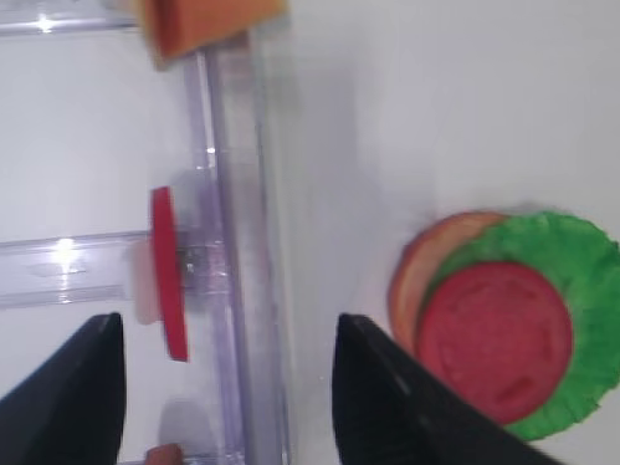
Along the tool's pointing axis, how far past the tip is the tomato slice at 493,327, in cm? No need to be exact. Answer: Around 16 cm forward.
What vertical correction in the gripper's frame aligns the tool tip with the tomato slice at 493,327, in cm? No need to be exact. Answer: It's 10 cm down.
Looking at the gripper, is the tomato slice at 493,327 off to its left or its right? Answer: Right for the tomato slice at 493,327.
